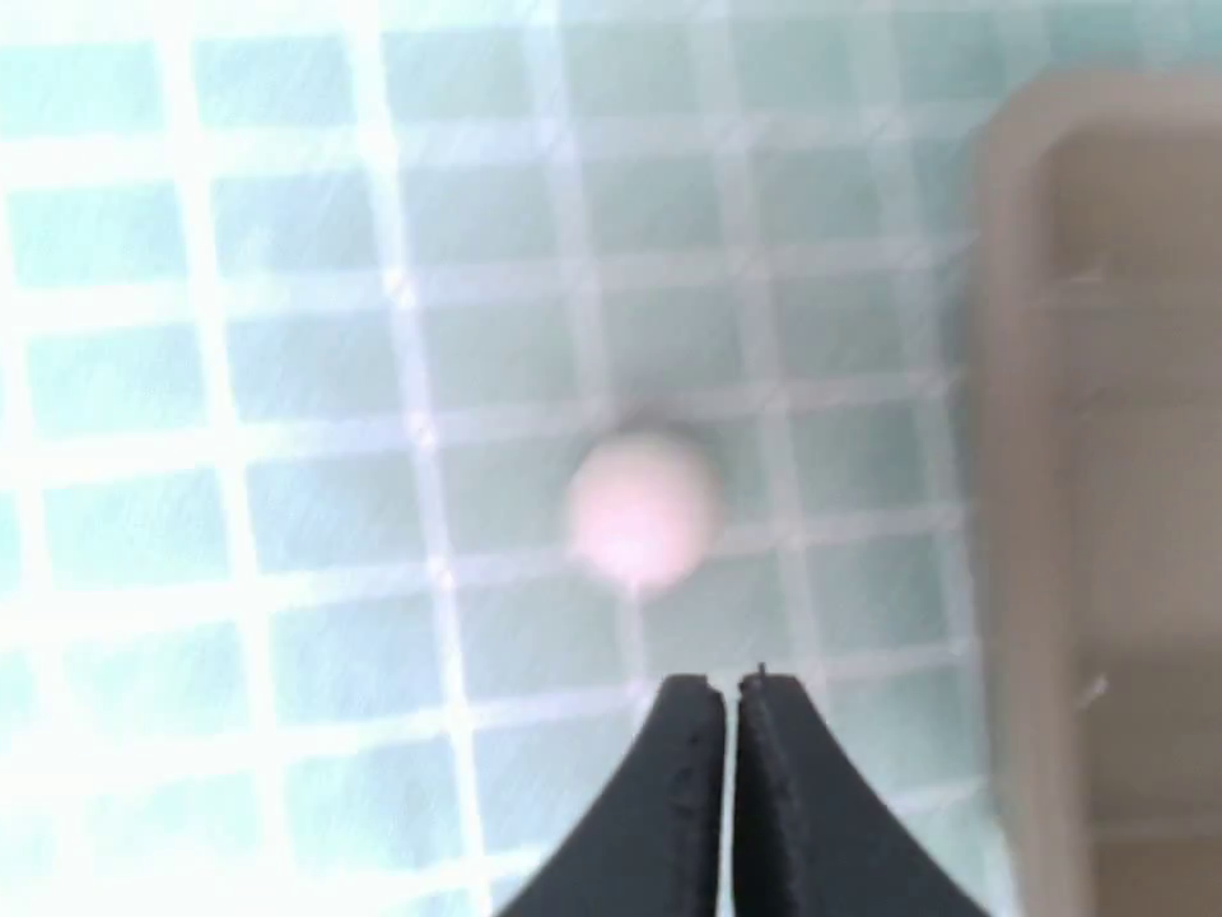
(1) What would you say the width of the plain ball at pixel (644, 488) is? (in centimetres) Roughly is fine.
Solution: 4
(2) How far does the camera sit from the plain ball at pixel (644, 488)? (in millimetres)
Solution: 294
